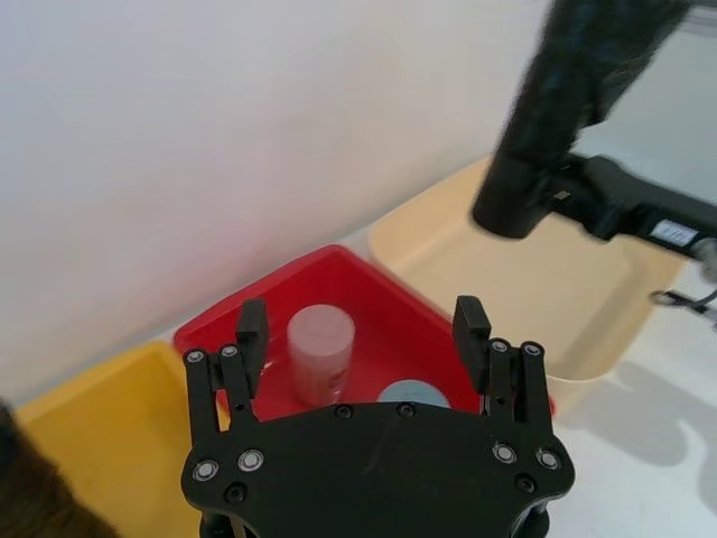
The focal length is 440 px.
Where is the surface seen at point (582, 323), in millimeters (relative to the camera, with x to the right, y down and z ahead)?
(239, 53, 472)

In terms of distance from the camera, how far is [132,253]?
0.378 m

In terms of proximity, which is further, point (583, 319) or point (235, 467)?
point (583, 319)

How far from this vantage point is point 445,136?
0.604 meters

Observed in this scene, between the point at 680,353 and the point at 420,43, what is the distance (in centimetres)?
42.7

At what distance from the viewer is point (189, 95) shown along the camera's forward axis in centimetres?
34.1

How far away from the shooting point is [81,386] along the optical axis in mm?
307

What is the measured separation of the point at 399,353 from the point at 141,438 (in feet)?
0.756

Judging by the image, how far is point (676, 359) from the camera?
0.446 m

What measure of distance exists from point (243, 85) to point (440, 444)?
349mm

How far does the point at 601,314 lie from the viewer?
0.481m

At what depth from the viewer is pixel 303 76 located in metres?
0.401

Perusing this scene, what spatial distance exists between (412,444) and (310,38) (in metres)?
0.379

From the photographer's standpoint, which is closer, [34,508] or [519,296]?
[34,508]

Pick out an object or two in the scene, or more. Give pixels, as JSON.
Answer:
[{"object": "white label", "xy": [672, 234]}]

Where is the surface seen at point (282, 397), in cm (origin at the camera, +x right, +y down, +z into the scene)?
(-6.6, 10.7, 38.5)

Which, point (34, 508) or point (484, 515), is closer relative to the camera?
point (484, 515)

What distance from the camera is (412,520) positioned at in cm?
8.8
